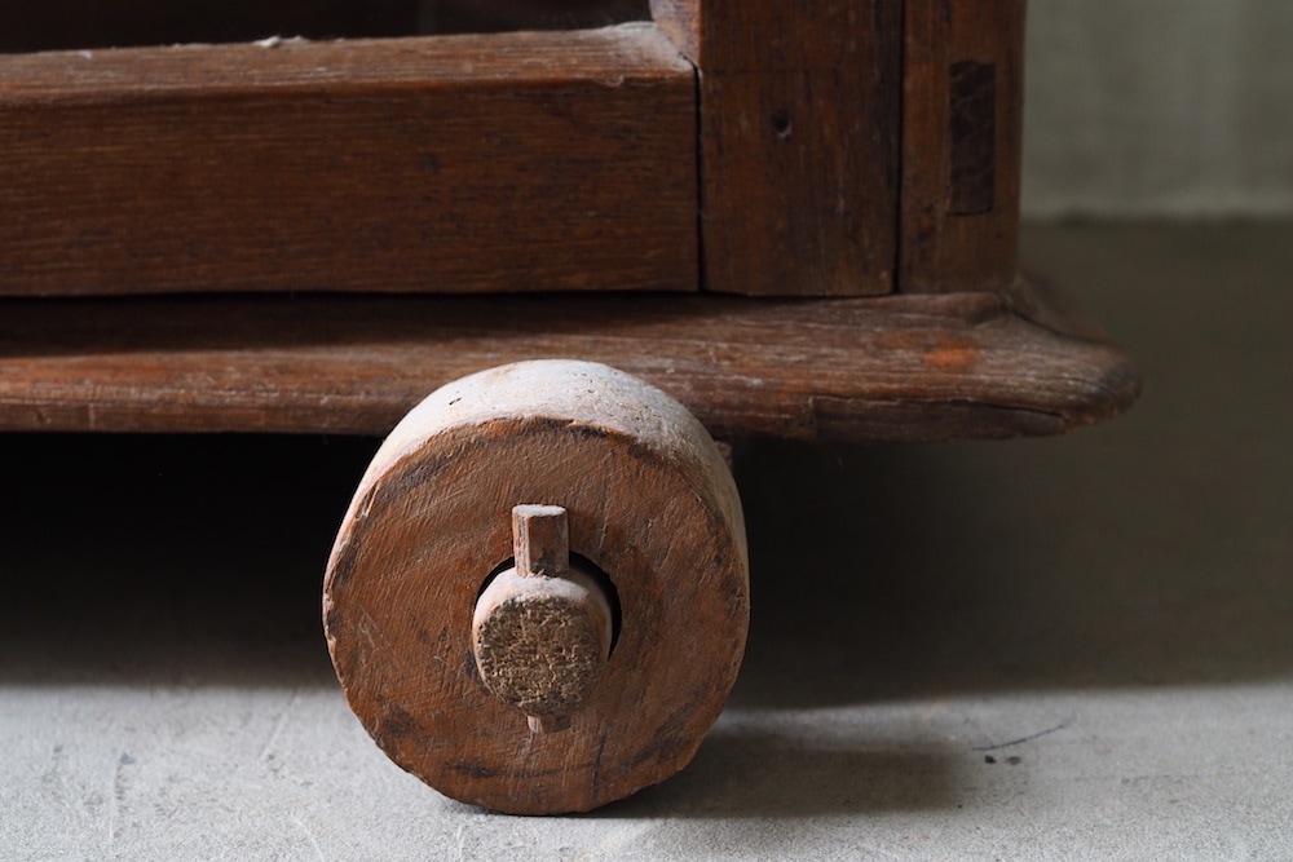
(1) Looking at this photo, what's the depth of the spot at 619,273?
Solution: 70.5 cm.
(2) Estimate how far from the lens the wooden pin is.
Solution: 58.4 cm.
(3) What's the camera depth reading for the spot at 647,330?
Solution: 70.2 cm.
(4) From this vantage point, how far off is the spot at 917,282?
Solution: 70.7 cm.
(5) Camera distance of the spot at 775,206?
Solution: 69.5 cm.
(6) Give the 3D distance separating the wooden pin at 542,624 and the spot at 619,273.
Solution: 15.6 cm.
